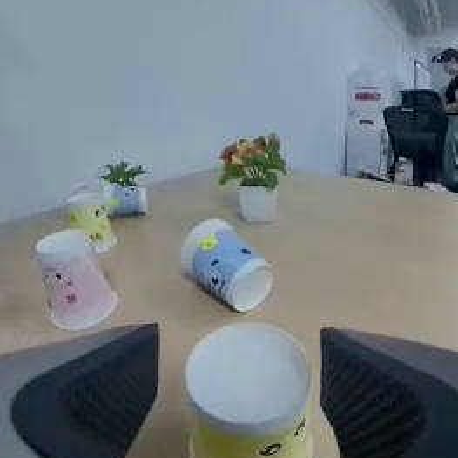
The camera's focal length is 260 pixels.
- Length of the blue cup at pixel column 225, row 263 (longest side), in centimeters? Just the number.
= 10.3
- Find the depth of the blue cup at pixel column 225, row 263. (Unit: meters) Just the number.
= 0.245
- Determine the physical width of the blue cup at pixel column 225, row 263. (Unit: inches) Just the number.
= 2.4
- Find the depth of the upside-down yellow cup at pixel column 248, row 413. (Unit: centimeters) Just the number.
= 7.2
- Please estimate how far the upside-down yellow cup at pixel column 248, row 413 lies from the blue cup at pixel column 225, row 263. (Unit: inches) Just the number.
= 6.8
